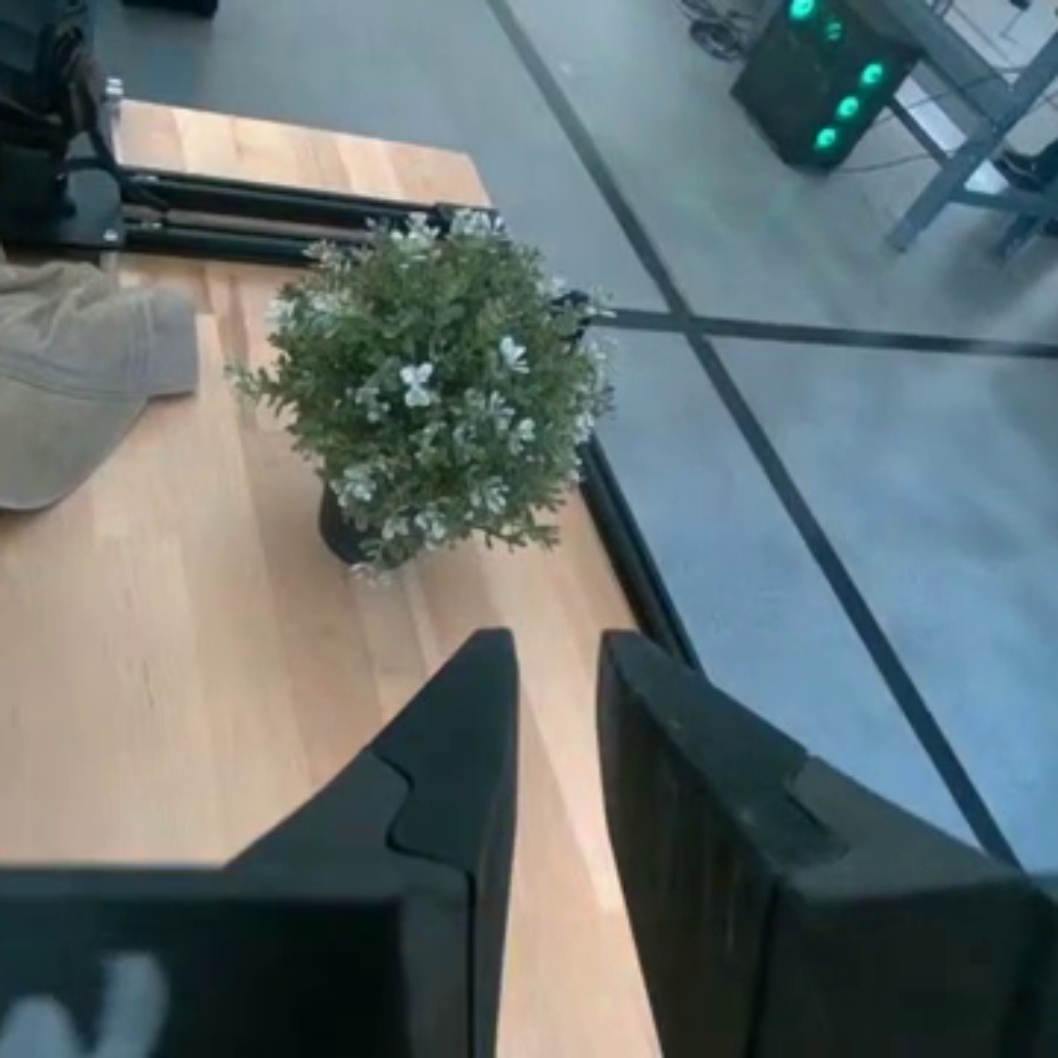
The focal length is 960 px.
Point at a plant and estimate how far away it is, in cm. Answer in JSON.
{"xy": [433, 380], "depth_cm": 44.9}
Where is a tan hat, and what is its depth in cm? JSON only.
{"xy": [42, 351], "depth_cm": 54.0}
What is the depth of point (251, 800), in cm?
48.2
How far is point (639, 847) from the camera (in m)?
0.091
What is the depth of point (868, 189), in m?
3.475
